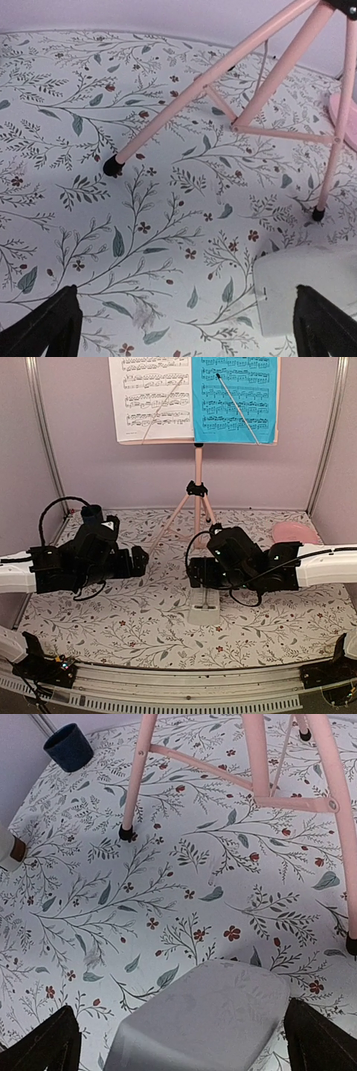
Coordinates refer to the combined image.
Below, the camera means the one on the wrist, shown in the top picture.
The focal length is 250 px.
What's the z-distance of point <186, 40> from the camera? Report lengths in millimetres. Roughly is fine.

511 mm

Where along the depth axis is point <189, 193>, counting from the camera? Report lengths in millimetres. Roughly is fine.

328 mm

Tell me how far it is between point <186, 40> and point <149, 11>. Report lengths in millimetres. Roughly is fine.

106 mm

Is point <157, 327> farther from the camera than point <333, 34>, or is it the other way around?

point <333, 34>

Which is the more distant of point <48, 290> and point <149, 11>?

point <149, 11>

How far is point <126, 190> from me, looking through this camera? Report lengths in millimetres. Roughly is fine.

306 mm

